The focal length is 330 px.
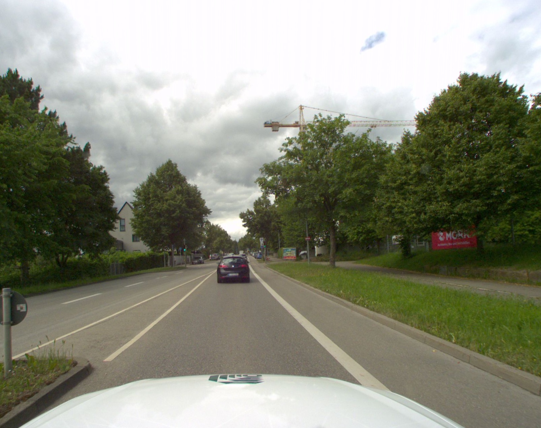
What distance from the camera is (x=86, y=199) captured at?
22045 mm

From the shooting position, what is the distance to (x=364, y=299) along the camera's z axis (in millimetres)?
9413

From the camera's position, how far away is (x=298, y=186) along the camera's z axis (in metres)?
22.0

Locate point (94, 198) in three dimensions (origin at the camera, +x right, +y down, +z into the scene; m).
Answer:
(-13.92, -1.20, 24.42)

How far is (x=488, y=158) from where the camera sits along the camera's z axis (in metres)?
16.3

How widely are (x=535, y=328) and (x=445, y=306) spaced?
144 centimetres

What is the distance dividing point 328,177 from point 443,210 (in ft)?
23.3

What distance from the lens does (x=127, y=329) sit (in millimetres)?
6099

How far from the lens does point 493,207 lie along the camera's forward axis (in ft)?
57.2

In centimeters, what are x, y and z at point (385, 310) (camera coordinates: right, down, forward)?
(256, 219, 761)

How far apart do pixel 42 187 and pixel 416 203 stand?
21352mm

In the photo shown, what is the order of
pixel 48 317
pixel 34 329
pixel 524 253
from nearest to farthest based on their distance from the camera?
pixel 34 329
pixel 48 317
pixel 524 253

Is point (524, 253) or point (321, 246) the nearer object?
point (524, 253)

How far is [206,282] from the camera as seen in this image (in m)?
16.3

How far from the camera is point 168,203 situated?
114 feet

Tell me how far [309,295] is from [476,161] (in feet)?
37.5

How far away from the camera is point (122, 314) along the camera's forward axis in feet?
25.2

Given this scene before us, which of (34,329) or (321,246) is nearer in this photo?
(34,329)

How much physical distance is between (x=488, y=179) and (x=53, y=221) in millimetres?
25601

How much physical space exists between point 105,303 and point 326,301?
23.7 feet

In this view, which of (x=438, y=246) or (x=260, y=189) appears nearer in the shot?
(x=260, y=189)

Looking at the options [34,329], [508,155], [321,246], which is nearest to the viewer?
[34,329]

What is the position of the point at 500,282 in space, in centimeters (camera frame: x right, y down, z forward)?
(1035, 316, 1610)
